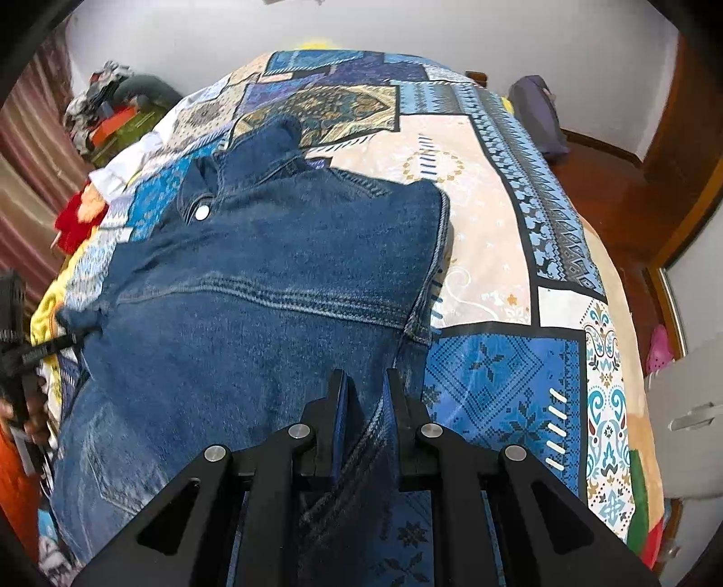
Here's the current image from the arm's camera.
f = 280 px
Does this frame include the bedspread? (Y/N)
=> Y
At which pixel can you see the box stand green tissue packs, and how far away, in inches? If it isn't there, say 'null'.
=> null
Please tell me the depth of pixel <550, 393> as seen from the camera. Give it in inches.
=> approx. 5.0in
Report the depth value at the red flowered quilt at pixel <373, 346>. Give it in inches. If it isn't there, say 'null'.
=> null
